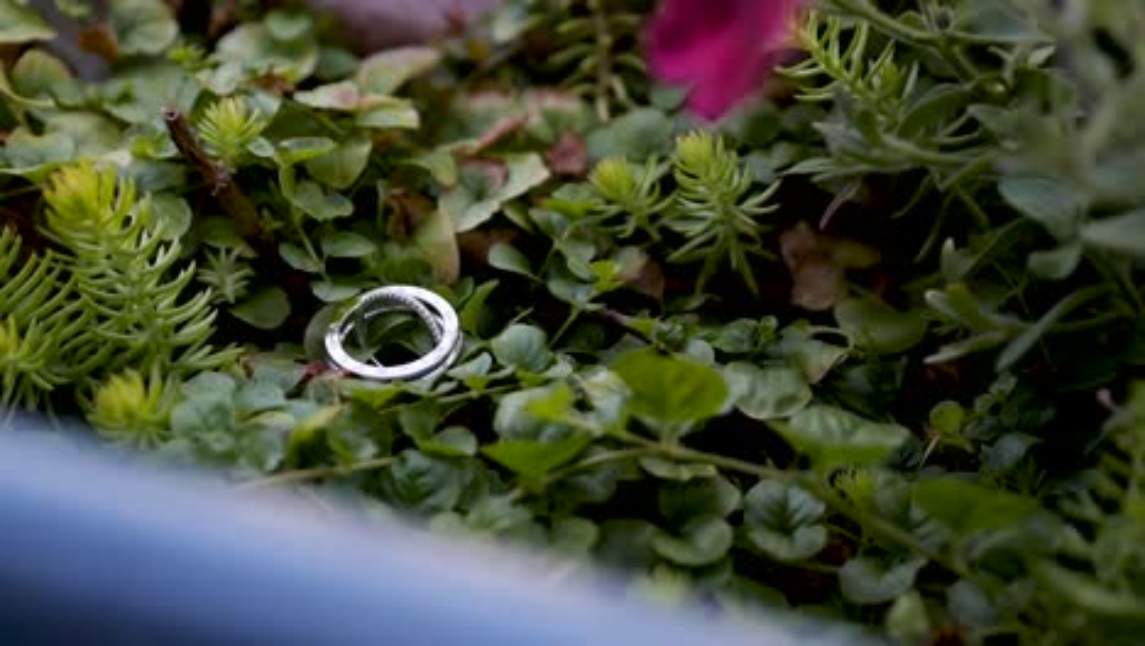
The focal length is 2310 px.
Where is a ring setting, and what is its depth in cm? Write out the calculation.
Position in the image: (395, 304)
Edge pixels: (324, 336), (458, 331)
Apparent span = sqrt((458 - 324)^2 + (336 - 331)^2) = 134 px
Physical span ≈ 2.1 cm
Depth = focal length * physical span / apparent span = 2310 * 2.1 / 134 = 36.2 cm
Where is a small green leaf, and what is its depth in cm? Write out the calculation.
Position in the image: (840, 436)
Edge pixels: (771, 424), (901, 444)
Apparent span = sqrt((901 - 771)^2 + (444 - 424)^2) = 132 px
Physical span ≈ 1.7 cm
Depth = focal length * physical span / apparent span = 2310 * 1.7 / 132 = 29.8 cm
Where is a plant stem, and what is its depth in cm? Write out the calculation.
Position in the image: (314, 473)
Edge pixels: (236, 485), (395, 461)
Apparent span = sqrt((395 - 236)^2 + (485 - 461)^2) = 161 px
Physical span ≈ 2.2 cm
Depth = focal length * physical span / apparent span = 2310 * 2.2 / 161 = 31.6 cm
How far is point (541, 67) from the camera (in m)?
0.440
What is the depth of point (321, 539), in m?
0.262
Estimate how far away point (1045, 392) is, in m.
0.334
